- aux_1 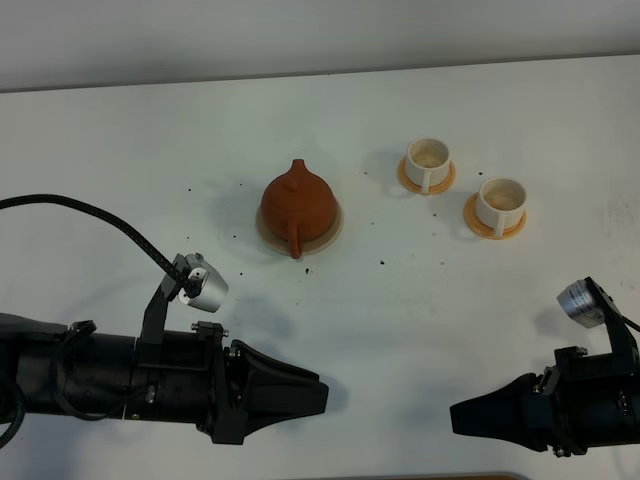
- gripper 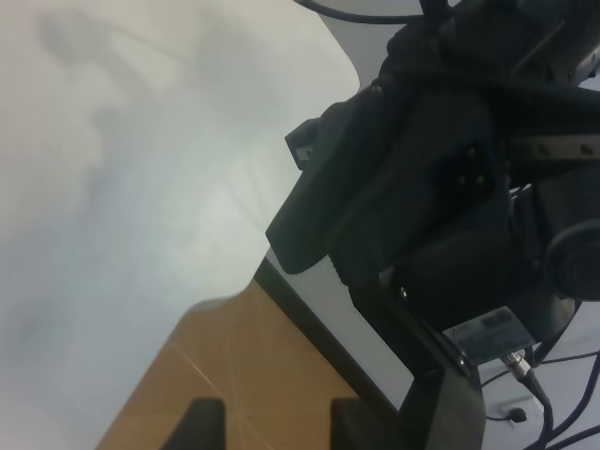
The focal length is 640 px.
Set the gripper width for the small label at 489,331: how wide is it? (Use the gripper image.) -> around 4.8 centimeters
